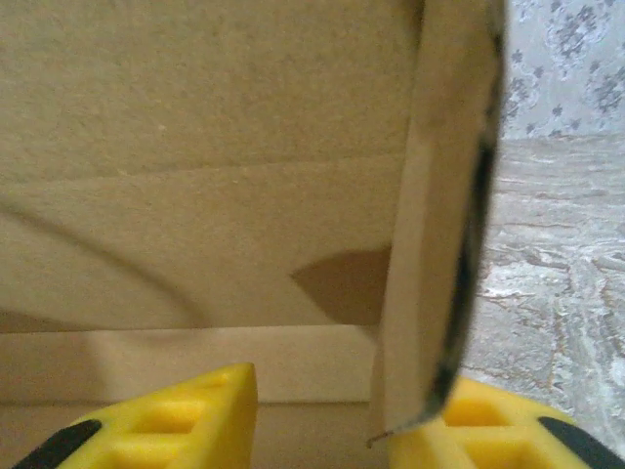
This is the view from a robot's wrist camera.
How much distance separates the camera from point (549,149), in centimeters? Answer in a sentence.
Point (549,149) has a depth from the camera of 39.7 centimeters.
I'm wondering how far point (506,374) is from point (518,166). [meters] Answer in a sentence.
distance from point (518,166) to point (506,374) is roughly 0.252 meters
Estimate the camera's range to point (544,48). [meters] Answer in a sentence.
Point (544,48) has a depth from the camera of 0.413 meters.
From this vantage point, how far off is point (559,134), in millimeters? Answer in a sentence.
Point (559,134) has a depth from the camera of 464 millimeters.
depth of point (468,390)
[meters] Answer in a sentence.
Point (468,390) is at a depth of 0.073 meters.
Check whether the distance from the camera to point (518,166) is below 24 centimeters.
Nope
